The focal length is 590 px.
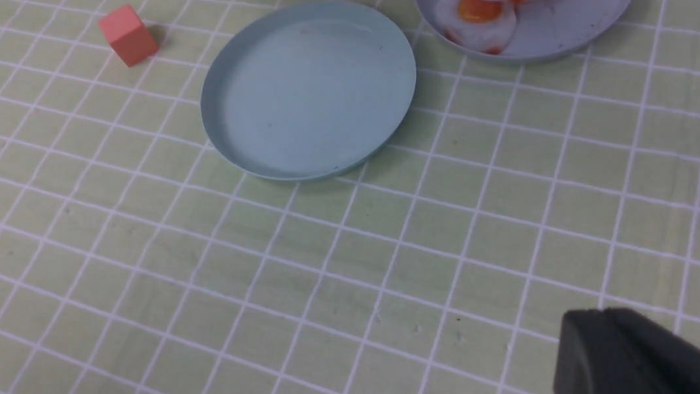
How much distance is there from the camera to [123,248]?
0.488 metres

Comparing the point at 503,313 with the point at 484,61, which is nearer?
the point at 503,313

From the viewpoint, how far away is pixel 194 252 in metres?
0.473

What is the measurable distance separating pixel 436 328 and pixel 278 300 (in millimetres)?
118

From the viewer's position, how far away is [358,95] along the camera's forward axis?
0.510 m

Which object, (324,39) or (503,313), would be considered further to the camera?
(324,39)

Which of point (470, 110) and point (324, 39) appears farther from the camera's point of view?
point (324, 39)

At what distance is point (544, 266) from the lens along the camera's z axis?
0.413 m

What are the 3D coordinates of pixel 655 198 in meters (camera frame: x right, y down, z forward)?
(0.217, 0.001, 0.419)

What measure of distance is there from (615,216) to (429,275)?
137 mm

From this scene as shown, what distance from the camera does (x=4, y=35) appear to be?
2.104ft

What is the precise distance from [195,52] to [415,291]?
1.050 ft

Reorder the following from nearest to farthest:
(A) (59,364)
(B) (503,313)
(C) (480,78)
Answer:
(B) (503,313)
(A) (59,364)
(C) (480,78)

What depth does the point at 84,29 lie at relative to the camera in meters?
0.620

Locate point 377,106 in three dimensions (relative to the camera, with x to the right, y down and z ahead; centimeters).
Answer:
(2.3, -7.6, 50.1)

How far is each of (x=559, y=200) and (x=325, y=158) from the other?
0.185 m

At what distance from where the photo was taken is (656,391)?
0.262 ft

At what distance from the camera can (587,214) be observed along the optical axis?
16.68 inches

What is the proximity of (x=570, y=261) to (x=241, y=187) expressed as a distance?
262 mm

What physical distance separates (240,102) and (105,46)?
17.5 cm

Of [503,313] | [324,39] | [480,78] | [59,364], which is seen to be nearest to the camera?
[503,313]

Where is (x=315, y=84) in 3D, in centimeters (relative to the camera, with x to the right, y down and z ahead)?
(-3.0, -9.9, 52.6)

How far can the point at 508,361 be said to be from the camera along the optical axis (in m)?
0.388
